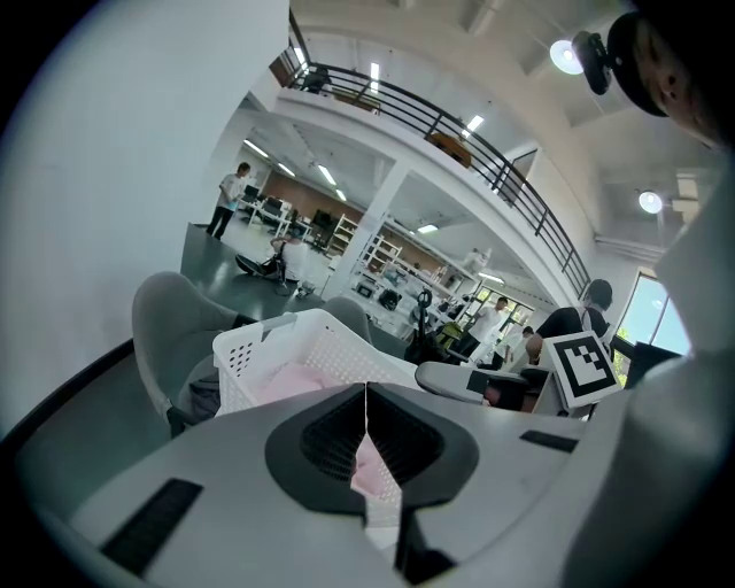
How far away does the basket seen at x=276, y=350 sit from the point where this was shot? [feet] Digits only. 1.0
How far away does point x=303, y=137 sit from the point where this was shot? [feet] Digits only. 9.7
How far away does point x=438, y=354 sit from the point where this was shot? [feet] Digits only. 5.5
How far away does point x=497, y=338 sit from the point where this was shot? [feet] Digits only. 13.3
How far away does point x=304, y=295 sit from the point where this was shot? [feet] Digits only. 8.0
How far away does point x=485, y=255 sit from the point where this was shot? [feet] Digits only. 8.2
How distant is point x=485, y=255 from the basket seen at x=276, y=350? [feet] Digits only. 10.4
